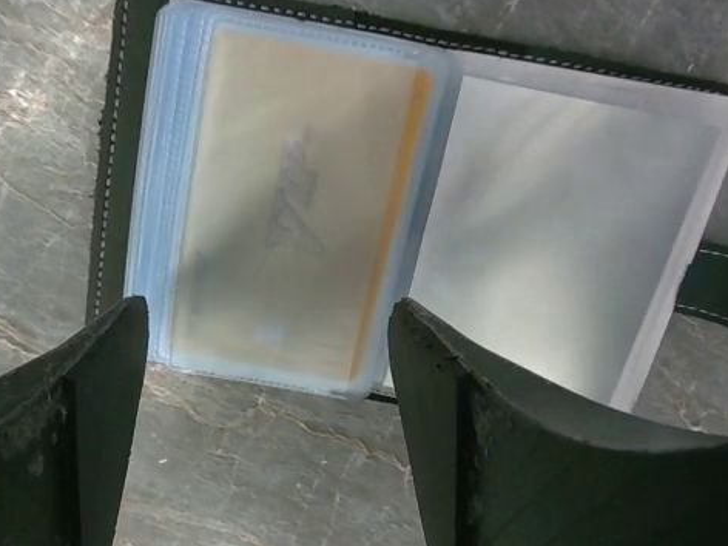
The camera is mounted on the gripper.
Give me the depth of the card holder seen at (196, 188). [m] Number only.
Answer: 0.15
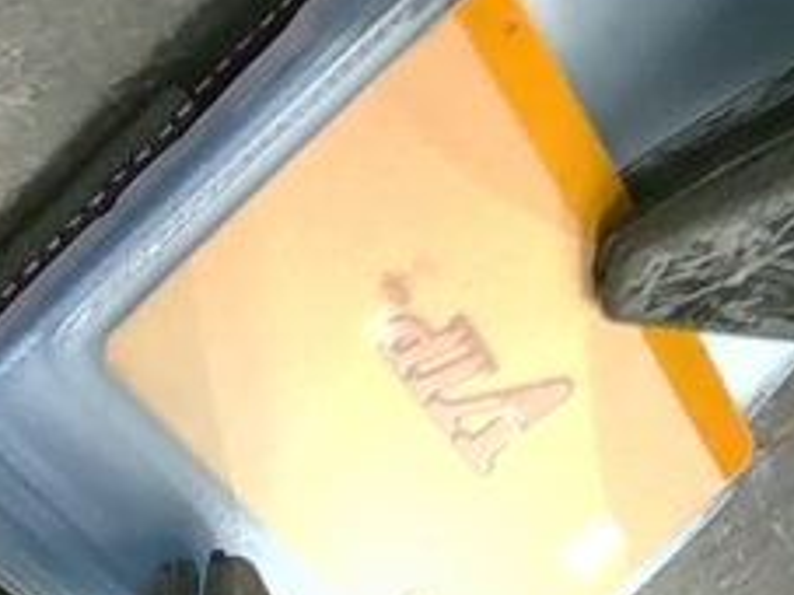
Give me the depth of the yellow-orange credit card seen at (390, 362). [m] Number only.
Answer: 0.15
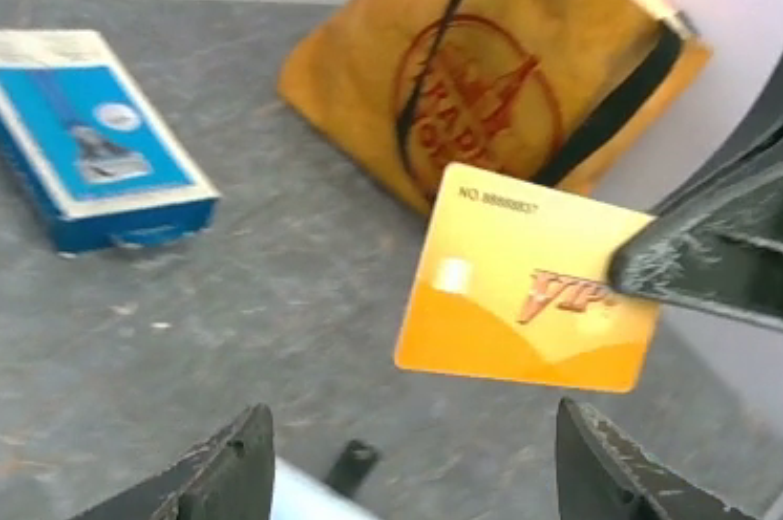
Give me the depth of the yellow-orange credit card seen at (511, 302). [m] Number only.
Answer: 0.22
